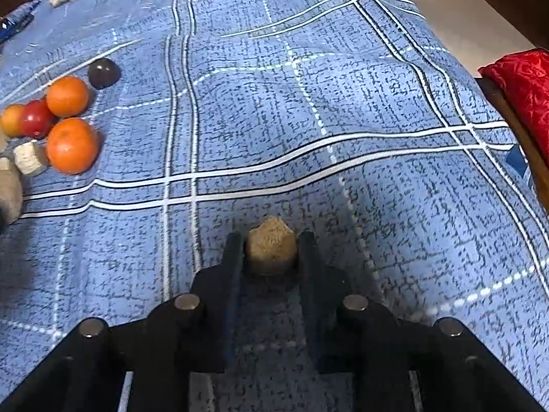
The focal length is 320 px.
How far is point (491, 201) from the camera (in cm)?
11.2
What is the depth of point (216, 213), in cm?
14.5
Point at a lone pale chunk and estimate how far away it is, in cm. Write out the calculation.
Position in the image: (270, 244)
Opposite edges: (271, 215), (271, 275)
Size in pixels = 275 - 215 = 60 px
Physical size ≈ 2.2 cm
Depth = focal length × physical size / size in pixels = 320 × 2.2 / 60 = 11.7 cm
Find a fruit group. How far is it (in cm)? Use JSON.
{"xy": [72, 144], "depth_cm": 16.2}
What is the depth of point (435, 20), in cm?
166.4
